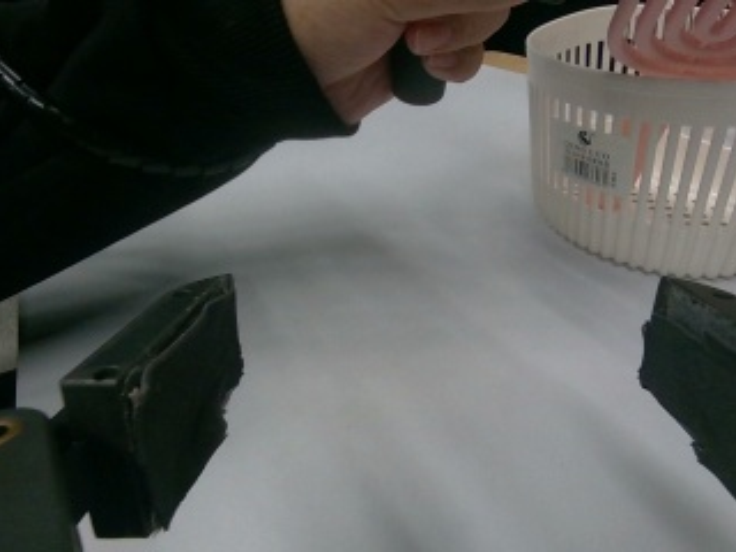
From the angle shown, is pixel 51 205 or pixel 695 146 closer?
pixel 695 146

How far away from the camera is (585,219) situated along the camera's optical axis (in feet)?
0.854

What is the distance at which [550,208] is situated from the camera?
28.6cm

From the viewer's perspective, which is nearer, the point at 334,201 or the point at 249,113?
the point at 249,113

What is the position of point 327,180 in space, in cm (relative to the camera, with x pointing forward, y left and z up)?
(40.4, 3.2, 7.7)

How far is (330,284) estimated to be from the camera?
0.293 m

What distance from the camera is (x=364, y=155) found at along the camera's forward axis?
431 mm

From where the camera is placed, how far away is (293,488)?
0.194 meters

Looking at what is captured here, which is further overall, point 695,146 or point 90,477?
point 695,146

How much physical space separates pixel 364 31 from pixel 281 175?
26.1cm

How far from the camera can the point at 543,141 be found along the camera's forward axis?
26.4 cm

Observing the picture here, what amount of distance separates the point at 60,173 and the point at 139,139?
0.043 meters

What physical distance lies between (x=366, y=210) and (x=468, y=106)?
0.659 ft

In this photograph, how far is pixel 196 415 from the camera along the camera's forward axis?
82mm

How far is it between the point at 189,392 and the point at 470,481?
5.32 inches

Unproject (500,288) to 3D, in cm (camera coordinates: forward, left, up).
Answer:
(26.5, -7.1, -0.7)

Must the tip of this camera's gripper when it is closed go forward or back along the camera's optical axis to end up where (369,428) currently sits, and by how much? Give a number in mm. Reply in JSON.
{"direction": "forward", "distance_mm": 97}

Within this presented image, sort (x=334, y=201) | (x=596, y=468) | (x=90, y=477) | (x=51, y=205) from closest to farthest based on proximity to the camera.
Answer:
1. (x=90, y=477)
2. (x=596, y=468)
3. (x=51, y=205)
4. (x=334, y=201)

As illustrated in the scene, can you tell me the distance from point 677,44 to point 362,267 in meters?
0.188

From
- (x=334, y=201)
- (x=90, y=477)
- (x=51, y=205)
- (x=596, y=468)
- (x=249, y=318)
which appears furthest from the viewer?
(x=334, y=201)

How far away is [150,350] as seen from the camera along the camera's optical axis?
0.235 ft

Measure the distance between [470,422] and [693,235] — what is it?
0.452 feet

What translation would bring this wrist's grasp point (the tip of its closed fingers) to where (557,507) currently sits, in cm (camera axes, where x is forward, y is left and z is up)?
(5.7, -5.2, -7.3)

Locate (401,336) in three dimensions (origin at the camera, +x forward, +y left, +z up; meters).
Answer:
(0.248, -0.017, -0.030)

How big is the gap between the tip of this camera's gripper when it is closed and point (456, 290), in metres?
0.161

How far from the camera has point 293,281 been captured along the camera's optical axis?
302 millimetres

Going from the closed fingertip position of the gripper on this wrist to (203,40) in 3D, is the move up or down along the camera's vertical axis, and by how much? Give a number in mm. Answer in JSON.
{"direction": "up", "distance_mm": 91}
